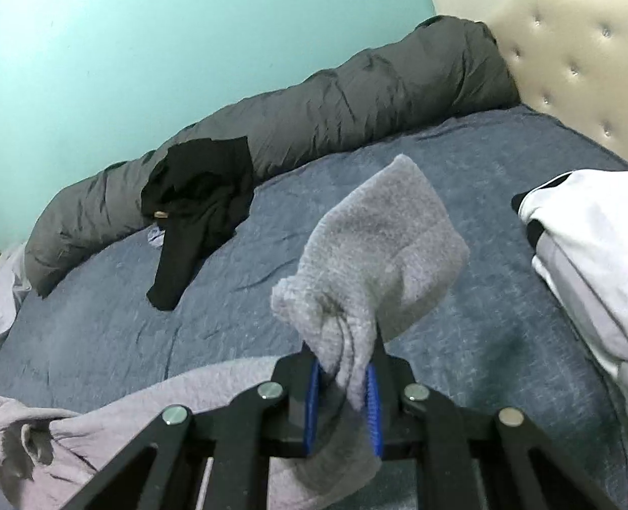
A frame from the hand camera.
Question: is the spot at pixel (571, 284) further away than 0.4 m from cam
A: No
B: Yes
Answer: A: No

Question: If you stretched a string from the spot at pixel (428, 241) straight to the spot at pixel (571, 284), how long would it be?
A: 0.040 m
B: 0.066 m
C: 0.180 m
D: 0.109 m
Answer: C: 0.180 m

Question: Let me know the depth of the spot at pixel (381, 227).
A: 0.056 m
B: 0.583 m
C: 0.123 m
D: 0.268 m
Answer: C: 0.123 m

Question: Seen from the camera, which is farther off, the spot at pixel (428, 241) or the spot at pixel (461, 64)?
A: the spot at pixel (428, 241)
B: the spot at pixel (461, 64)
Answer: B: the spot at pixel (461, 64)

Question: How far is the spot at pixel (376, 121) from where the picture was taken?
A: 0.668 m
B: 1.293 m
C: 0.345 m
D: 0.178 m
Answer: A: 0.668 m

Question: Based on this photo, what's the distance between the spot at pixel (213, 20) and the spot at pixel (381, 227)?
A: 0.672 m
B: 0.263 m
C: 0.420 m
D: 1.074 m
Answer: D: 1.074 m

